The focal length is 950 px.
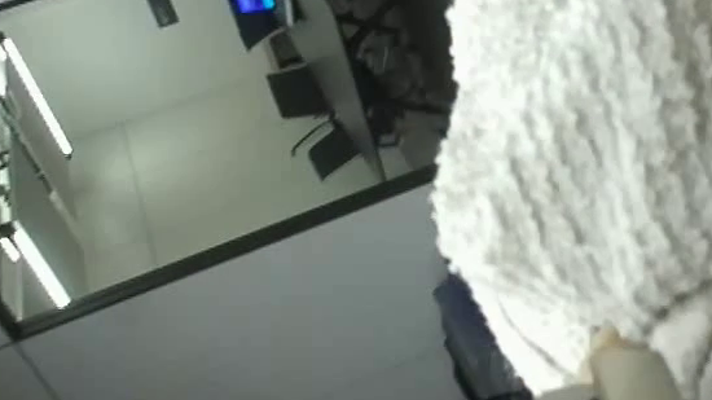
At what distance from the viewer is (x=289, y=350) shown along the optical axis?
166.04 inches

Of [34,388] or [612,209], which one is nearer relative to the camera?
[612,209]

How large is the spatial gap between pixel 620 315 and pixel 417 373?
4529 millimetres

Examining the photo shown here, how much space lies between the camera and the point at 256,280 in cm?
398.6

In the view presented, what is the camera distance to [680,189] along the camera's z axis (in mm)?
120

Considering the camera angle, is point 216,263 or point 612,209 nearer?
point 612,209

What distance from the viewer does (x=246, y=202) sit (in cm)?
401.5

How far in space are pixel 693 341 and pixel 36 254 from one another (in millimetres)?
3777

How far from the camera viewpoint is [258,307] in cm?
405.3

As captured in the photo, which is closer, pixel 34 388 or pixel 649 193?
pixel 649 193

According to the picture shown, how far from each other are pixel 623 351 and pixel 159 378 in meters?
4.07

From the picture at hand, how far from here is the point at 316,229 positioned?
3970 millimetres

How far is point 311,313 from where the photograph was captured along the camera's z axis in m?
4.17

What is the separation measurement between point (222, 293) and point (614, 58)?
3.90 metres

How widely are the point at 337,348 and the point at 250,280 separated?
59.1cm

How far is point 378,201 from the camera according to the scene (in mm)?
4017

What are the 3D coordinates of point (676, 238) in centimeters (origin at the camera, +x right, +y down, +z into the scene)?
(4.2, 0.5, 12.1)

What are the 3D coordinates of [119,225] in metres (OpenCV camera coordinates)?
(-0.900, 0.105, 3.872)

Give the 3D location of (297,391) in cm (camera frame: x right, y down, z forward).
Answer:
(-25.8, 86.6, 434.0)

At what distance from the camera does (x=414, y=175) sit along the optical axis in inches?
165.20

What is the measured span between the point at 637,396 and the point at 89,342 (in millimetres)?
3914
